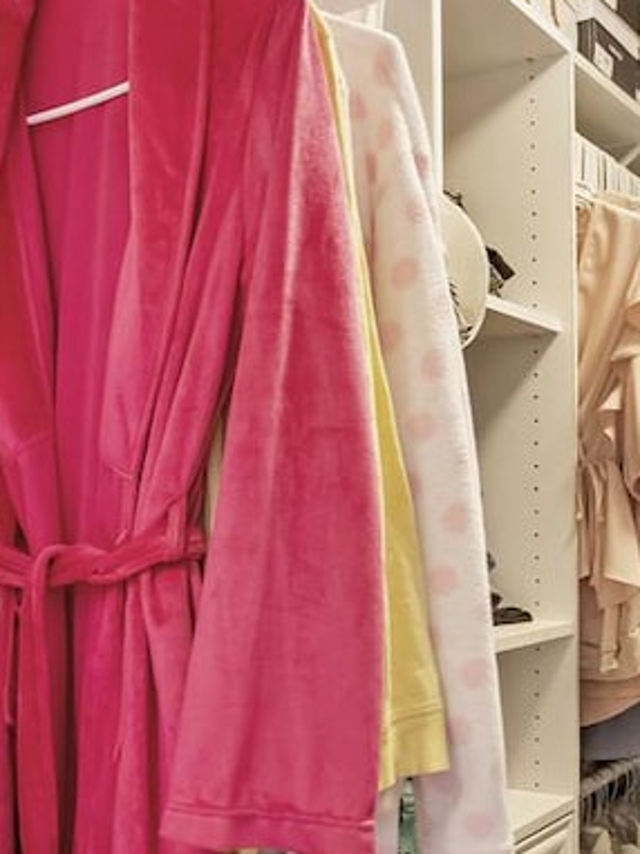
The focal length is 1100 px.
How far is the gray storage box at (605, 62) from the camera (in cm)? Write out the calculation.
Opposite edges: (577, 24), (639, 86)
Real span: about 15.9 cm
Span in pixels = sqrt((639 - 577)^2 + (86 - 24)^2) = 88 px
Depth = focal length * real span / span in pixels = 1100 * 15.9 / 88 = 198.8 cm
